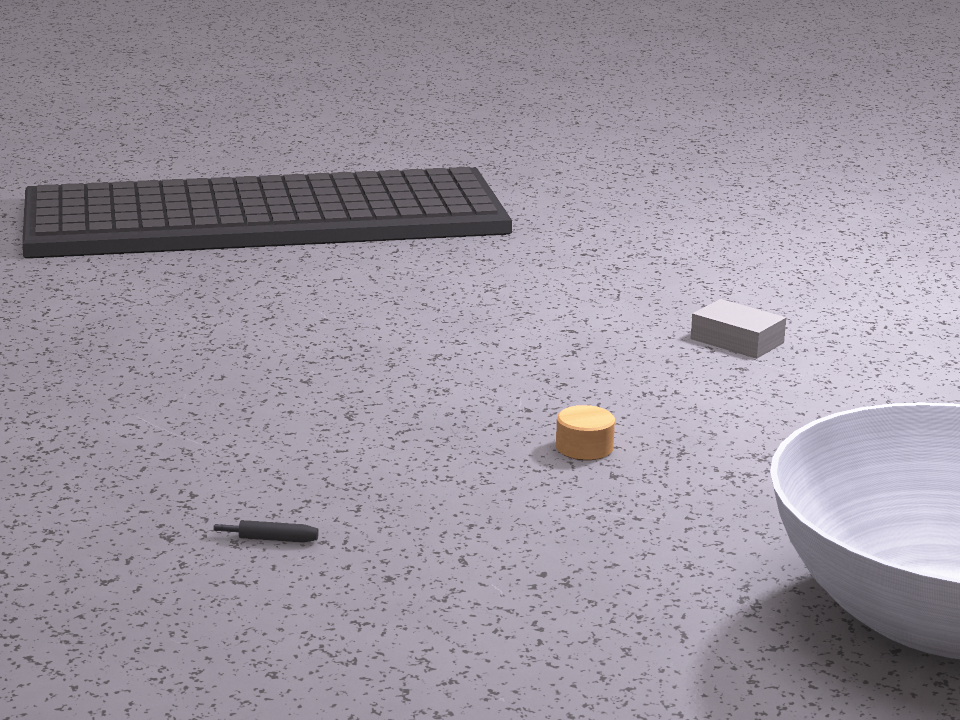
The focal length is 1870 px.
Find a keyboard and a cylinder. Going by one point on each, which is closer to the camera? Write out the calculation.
Keyboard: pixel (259, 211), depth: about 139.7 cm
Cylinder: pixel (585, 432), depth: about 105.1 cm
Compare the depths: 105.1 < 139.7
Closer to the camera: cylinder
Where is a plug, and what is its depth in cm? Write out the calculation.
Pixel: (271, 531)
Edges: (213, 527), (317, 534)
Span in pixels = sqrt((317 - 213)^2 + (534 - 527)^2) = 104 px
Physical span: about 5.4 cm
Depth = focal length * physical span / span in pixels = 1870 * 5.4 / 104 = 97.1 cm
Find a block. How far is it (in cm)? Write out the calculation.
Pixel: (738, 328)
Edges: (692, 315), (783, 341)
Span in pixels = sqrt((783 - 692)^2 + (341 - 315)^2) = 95 px
Physical span: about 6.1 cm
Depth = focal length * physical span / span in pixels = 1870 * 6.1 / 95 = 120.1 cm
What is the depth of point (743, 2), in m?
2.17
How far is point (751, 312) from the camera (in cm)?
122.5
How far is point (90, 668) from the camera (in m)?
0.85
